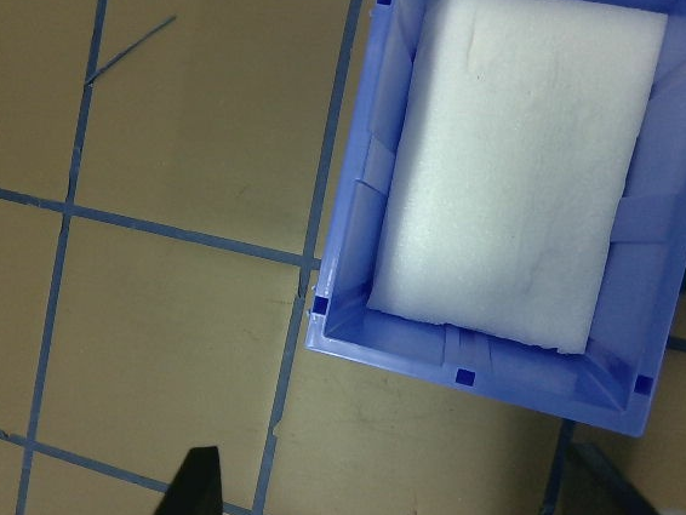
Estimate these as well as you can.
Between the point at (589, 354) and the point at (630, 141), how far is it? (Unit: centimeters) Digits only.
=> 15.9
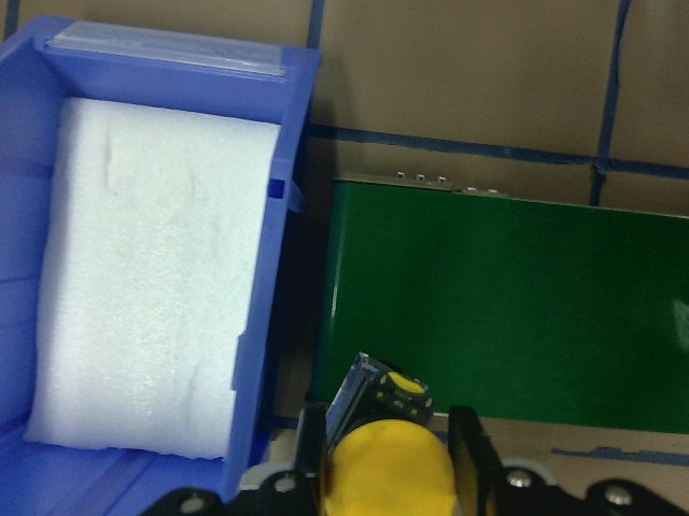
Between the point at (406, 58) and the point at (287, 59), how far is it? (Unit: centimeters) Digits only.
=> 10.1
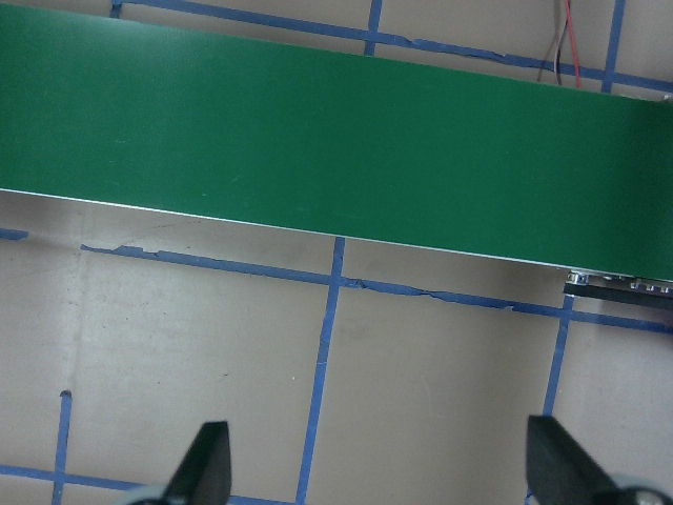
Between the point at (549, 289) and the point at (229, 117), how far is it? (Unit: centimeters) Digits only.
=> 35.1
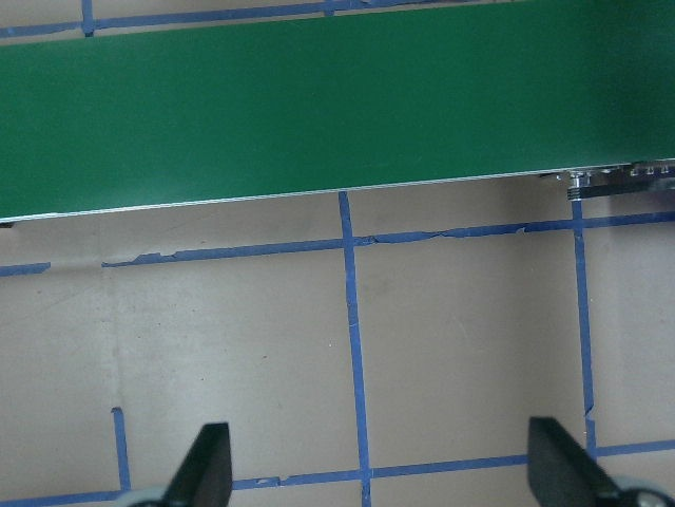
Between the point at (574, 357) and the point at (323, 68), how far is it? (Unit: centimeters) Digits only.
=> 38.5
